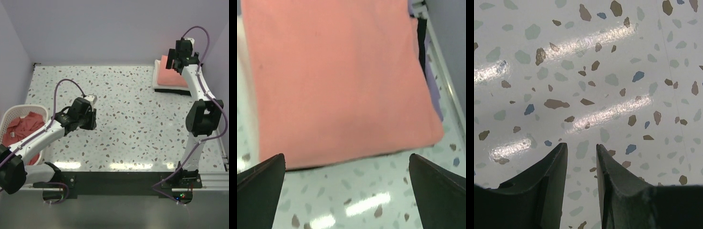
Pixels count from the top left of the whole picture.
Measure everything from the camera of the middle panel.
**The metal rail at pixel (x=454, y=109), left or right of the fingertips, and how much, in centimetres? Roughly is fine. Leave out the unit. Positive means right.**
+20

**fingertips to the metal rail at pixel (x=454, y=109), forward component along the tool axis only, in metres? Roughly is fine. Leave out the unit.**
0.20

